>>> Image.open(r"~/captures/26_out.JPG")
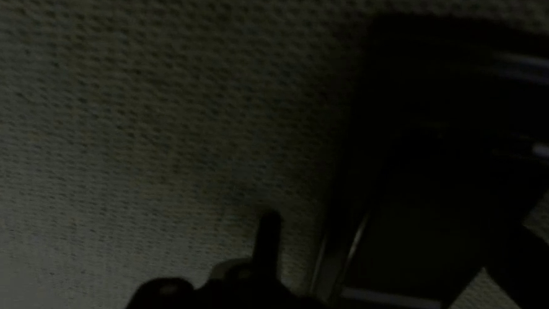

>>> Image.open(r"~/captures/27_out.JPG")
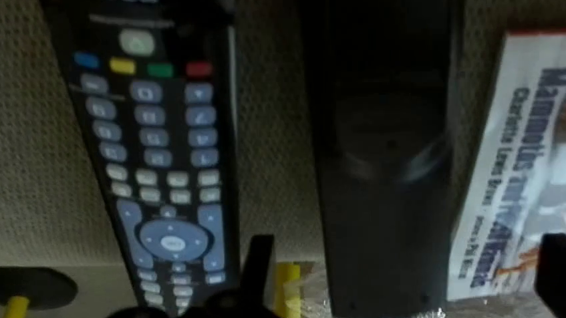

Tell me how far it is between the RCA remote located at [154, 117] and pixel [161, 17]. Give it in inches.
Just about 1.2 inches.

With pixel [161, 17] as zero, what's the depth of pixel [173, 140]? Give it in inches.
It's 1.0 inches farther away.

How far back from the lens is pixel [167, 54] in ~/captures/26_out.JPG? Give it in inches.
Pixel [167, 54] in ~/captures/26_out.JPG sits about 4.7 inches away.

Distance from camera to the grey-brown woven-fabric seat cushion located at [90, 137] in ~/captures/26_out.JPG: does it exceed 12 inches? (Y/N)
N

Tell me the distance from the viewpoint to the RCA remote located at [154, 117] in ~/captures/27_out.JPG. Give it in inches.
I'd say 5.6 inches.

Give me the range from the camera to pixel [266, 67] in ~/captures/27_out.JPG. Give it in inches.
Somewhere near 6.6 inches.

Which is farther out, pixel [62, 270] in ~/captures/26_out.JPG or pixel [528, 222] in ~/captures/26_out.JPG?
The farther one is pixel [62, 270] in ~/captures/26_out.JPG.

